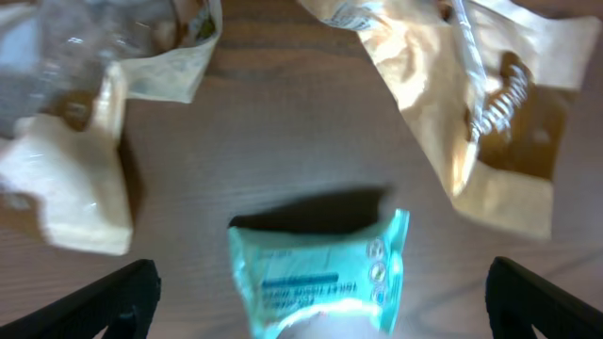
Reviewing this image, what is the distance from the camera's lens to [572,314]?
2.37 inches

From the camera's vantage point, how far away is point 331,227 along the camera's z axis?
0.233 m

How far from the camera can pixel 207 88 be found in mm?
197

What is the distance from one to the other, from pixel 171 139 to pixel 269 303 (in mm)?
125

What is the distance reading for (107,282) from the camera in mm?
75

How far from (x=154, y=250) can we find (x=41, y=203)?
8.3 cm

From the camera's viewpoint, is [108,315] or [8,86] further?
[8,86]

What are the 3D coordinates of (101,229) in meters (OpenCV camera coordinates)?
(-0.119, 0.035, 0.178)

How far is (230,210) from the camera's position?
8.74 inches

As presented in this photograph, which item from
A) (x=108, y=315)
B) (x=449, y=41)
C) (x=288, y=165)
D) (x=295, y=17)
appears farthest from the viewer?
(x=288, y=165)

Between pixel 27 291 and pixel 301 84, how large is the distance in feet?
0.828

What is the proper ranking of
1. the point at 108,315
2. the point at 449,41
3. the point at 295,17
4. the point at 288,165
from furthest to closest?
the point at 288,165 → the point at 295,17 → the point at 449,41 → the point at 108,315

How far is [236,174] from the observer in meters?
0.215

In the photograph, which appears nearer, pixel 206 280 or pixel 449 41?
pixel 449 41

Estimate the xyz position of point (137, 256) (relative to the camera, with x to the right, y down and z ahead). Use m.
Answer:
(-0.124, 0.064, 0.226)

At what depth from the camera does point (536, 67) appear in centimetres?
20.1

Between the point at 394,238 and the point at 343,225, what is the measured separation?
1.63 inches

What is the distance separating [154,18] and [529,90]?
0.711ft

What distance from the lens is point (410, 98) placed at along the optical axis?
197 millimetres

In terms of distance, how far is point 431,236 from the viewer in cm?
24.4

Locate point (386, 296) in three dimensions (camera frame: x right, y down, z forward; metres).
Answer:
(0.055, 0.084, 0.202)

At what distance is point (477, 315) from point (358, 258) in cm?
16.2
